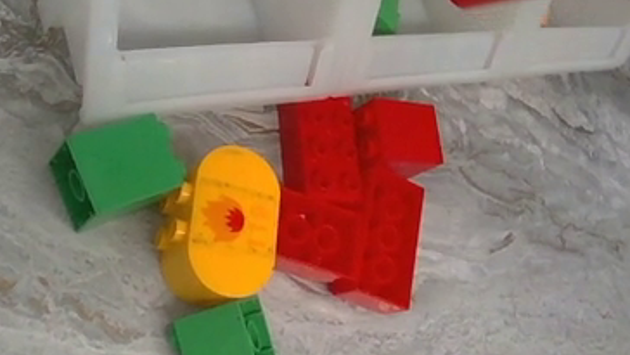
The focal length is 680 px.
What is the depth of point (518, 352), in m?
0.372
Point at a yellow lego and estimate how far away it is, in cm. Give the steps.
Position in the image: (217, 238)
Edges: (212, 301), (224, 148)
Apparent span = sqrt((224 - 212)^2 + (301 - 148)^2) = 153 px
True span: about 6.3 cm
Depth = focal length * true span / apparent span = 680 * 6.3 / 153 = 28.0 cm
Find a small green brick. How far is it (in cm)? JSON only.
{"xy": [225, 342], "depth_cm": 26.6}
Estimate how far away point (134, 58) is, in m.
0.257
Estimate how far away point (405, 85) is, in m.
0.337
